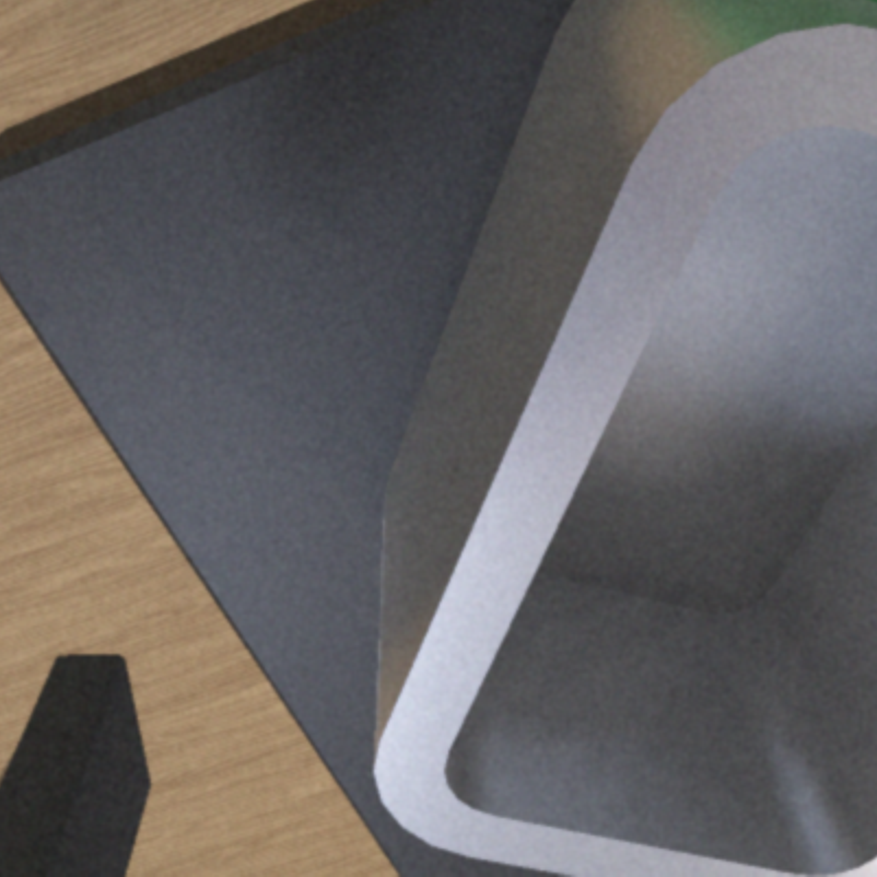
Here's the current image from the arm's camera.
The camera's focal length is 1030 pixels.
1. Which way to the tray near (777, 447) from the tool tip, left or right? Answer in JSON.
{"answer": "right"}
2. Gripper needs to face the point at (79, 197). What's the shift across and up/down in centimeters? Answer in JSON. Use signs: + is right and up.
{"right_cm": -7.0, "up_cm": 3.5}
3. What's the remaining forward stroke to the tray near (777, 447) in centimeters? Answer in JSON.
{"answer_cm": 5.1}
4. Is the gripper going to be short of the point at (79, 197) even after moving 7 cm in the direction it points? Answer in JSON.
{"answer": false}
